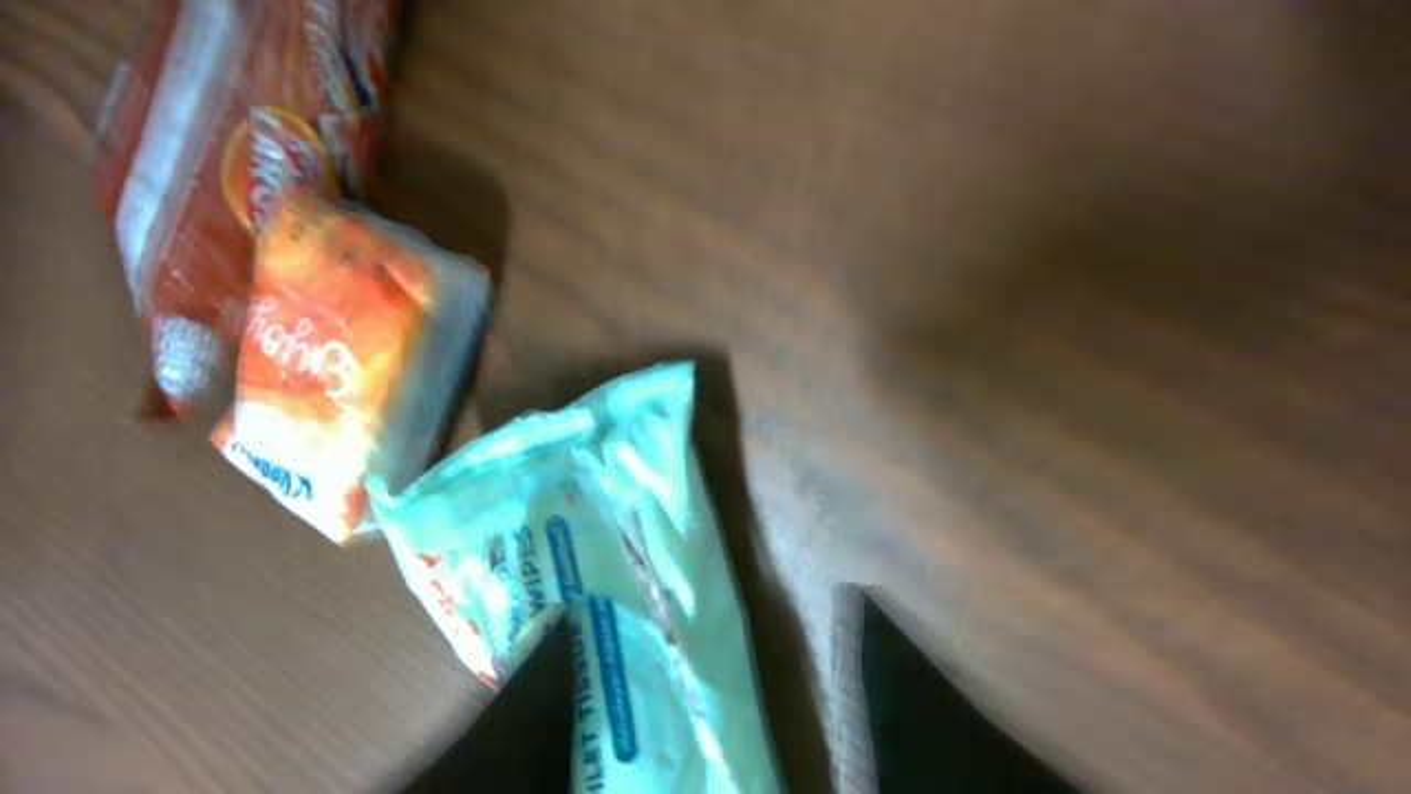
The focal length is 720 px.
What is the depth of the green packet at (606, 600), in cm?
14.8
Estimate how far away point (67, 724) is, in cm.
25.5
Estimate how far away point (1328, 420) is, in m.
0.131
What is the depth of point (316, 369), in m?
0.160
